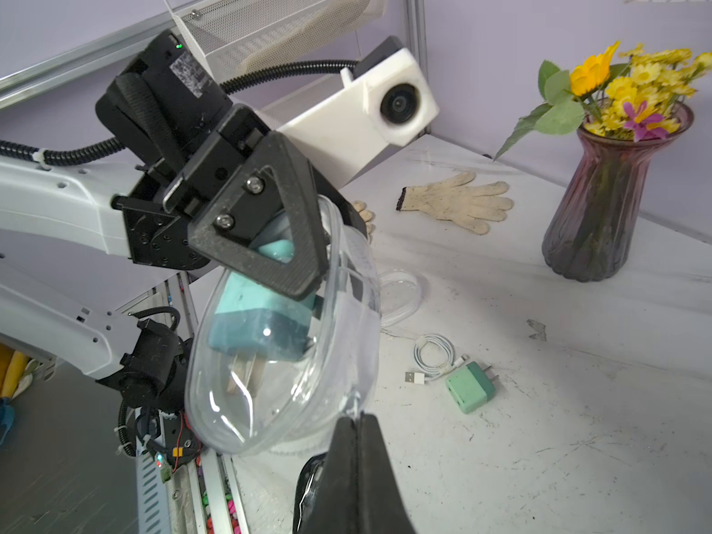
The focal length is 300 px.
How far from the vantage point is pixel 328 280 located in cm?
10.7

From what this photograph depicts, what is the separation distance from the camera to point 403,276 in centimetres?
53.7

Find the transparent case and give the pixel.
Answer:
(282, 398)

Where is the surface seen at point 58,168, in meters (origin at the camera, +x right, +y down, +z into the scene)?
(-0.229, -0.071, 0.228)

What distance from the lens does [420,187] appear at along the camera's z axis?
2.193 feet

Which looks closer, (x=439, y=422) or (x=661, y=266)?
(x=439, y=422)

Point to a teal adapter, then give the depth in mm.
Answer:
(255, 320), 117 mm

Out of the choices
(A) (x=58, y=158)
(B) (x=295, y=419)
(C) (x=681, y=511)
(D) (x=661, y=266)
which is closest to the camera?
(B) (x=295, y=419)

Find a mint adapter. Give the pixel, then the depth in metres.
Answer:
[469, 387], 0.372 metres

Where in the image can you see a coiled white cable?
(434, 354)

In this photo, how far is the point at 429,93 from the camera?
15.7 cm

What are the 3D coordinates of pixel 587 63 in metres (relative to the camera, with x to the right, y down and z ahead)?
(0.232, -0.191, 0.300)

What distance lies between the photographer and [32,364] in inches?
24.65

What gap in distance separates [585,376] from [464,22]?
0.64 m

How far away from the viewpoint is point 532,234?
0.53 m

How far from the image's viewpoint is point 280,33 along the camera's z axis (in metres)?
0.44

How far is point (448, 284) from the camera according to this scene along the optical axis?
19.91 inches

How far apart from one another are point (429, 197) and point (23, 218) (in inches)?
23.49

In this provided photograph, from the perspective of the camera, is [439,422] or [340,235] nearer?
[340,235]

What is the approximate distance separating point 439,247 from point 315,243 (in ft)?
1.58

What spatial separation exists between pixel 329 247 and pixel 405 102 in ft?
0.31
